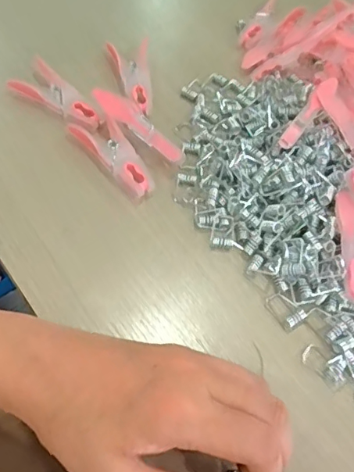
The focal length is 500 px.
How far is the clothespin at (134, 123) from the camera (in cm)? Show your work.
Endpoints: (92, 90), (182, 154)
Physical size ≈ 8.0 cm
Size in the image = √((182 − 92)² + (154 − 90)²) = 110 px
Depth = focal length × physical size / size in the image = 500 × 8.0 / 110 = 36.4 cm
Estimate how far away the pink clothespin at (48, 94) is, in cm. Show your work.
Endpoints: (32, 64), (101, 123)
Physical size ≈ 6.7 cm
Size in the image = √((101 − 32)² + (123 − 64)²) = 91 px
Depth = focal length × physical size / size in the image = 500 × 6.7 / 91 = 36.8 cm
